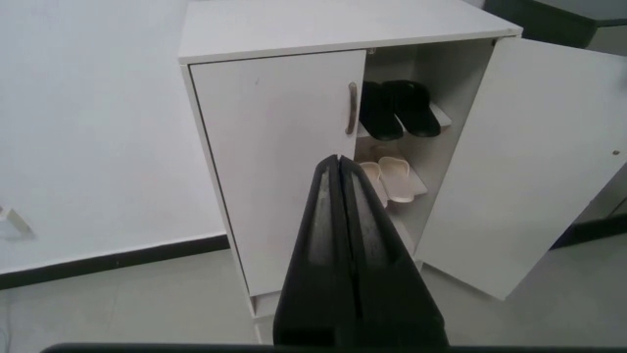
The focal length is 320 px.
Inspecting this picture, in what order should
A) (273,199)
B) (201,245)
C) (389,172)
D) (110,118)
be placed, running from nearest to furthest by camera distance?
(273,199) → (110,118) → (389,172) → (201,245)

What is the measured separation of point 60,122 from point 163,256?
0.523 metres

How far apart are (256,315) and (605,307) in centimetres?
111.7

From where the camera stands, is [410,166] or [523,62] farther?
[410,166]

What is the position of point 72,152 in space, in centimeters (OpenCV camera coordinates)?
(-55.9, -6.5, 75.3)

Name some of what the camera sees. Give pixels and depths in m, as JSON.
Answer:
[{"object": "closed door", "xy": [284, 168], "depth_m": 0.562}]

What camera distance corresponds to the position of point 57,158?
75.4 centimetres

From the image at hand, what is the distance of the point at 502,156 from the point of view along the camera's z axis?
0.621m

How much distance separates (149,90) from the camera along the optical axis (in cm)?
69.6

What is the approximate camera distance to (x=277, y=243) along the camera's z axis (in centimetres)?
70.8

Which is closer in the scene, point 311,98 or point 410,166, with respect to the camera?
point 311,98

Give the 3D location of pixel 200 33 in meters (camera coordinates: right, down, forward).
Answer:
(-0.153, -0.201, 0.444)

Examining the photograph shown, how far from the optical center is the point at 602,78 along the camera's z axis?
1.542 ft

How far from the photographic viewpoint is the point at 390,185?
2.733 ft

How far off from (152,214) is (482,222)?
34.51 inches

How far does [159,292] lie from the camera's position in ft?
3.276

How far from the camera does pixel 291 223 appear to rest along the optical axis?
669mm

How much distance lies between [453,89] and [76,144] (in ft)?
2.765
